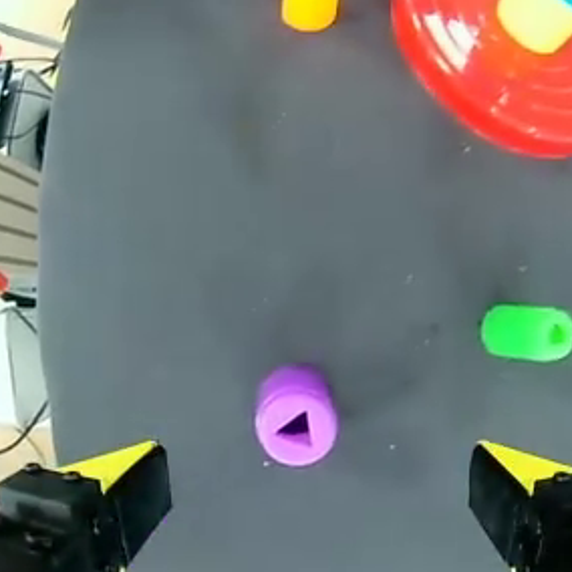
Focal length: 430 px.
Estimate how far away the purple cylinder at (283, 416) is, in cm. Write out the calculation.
Real size: about 3.2 cm
Edges: (254, 416), (337, 416)
Apparent size = 337 - 254 = 83 px
Distance from the camera = focal length * real size / apparent size = 430 * 3.2 / 83 = 16.6 cm
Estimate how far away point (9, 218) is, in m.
0.430
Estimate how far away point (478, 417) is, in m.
0.225
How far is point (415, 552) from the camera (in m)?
0.220
